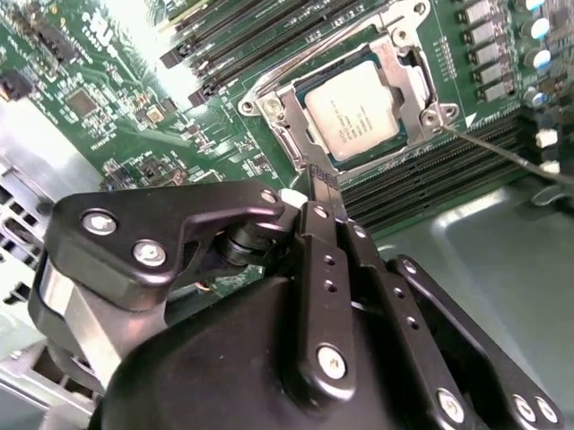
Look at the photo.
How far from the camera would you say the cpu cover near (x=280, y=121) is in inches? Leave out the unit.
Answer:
7.4
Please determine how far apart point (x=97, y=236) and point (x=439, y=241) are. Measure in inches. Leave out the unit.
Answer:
7.8
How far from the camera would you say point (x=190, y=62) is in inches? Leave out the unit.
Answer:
6.6
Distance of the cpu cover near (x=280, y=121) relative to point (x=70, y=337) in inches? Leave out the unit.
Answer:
5.5
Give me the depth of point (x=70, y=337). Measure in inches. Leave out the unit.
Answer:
3.1
